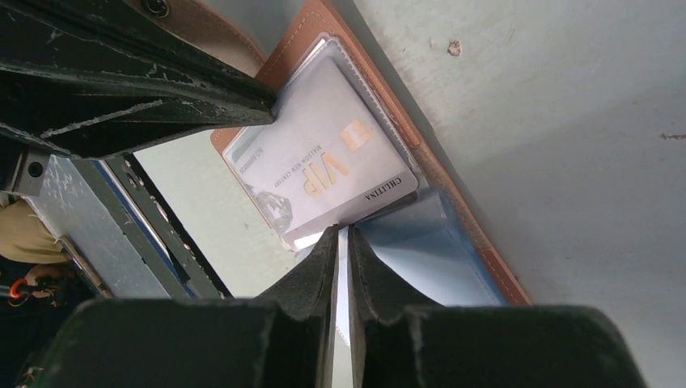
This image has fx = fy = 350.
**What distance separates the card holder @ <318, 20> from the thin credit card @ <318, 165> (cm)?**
5.2

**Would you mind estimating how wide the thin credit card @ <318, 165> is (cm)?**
5.6

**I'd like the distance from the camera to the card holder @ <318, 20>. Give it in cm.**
11.4

